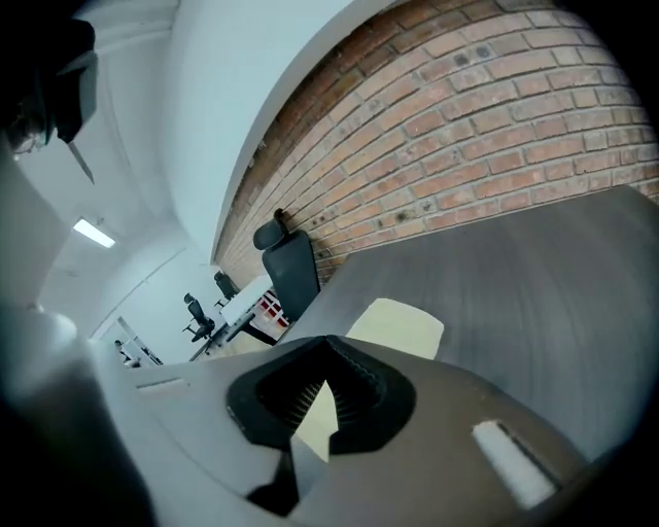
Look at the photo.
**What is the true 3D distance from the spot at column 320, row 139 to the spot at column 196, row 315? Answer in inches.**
About 148.1 in, straight-line.

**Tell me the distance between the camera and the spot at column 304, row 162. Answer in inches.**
I'd estimate 20.0 in.

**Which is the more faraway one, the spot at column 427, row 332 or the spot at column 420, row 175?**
Probably the spot at column 420, row 175.

